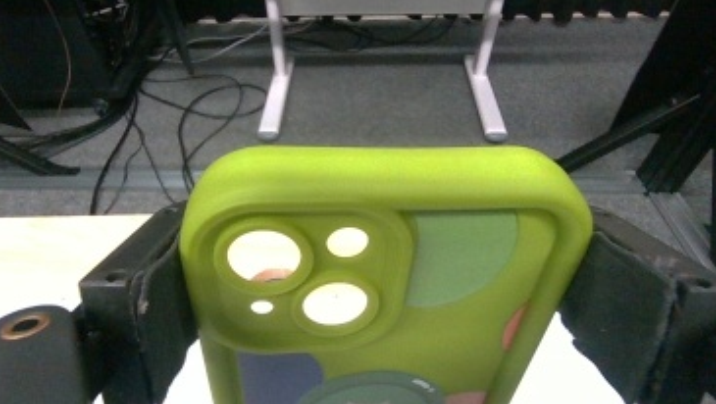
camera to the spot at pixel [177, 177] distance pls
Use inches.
51.4 inches

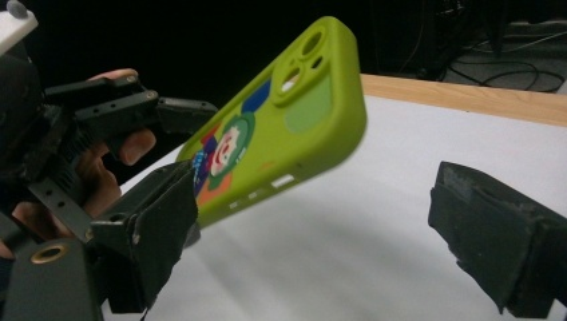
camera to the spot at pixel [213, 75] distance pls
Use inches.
48.3 inches

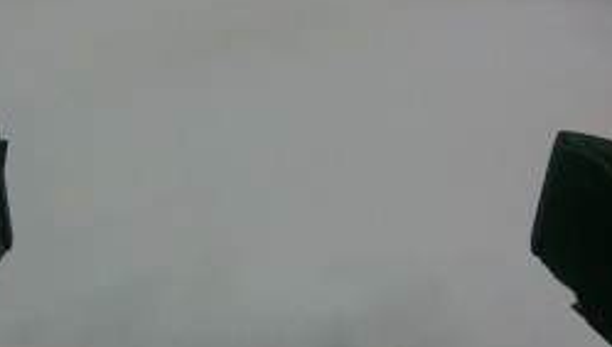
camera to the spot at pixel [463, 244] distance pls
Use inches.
8.9 inches

